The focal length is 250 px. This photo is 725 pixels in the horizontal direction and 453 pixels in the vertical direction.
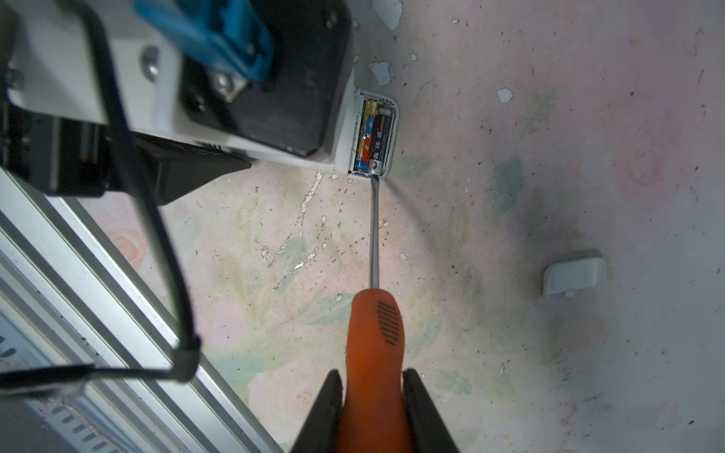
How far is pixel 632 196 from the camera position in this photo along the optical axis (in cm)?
22.3

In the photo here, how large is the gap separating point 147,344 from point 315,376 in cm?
13.9

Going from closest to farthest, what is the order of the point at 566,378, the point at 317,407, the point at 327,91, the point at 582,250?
the point at 327,91, the point at 317,407, the point at 582,250, the point at 566,378

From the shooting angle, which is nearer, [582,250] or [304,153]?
[304,153]

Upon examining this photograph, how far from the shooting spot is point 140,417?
0.218m

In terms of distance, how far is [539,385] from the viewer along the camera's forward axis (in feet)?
0.850

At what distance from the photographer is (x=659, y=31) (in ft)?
0.639

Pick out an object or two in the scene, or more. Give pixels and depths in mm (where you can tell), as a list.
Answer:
- blue plug (219, 42)
- screwdriver (375, 341): 86 mm

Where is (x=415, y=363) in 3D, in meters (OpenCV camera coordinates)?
(0.043, 0.109, 0.237)

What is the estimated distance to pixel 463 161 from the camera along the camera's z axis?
200 mm

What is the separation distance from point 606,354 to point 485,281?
0.532ft

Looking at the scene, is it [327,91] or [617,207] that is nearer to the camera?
[327,91]

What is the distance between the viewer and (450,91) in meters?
0.188

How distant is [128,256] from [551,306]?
35.6cm

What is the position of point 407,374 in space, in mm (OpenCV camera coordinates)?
(13, 45, 90)

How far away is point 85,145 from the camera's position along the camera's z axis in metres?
0.084

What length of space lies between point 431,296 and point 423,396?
149 millimetres

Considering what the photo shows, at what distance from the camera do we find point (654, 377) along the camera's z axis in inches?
10.81
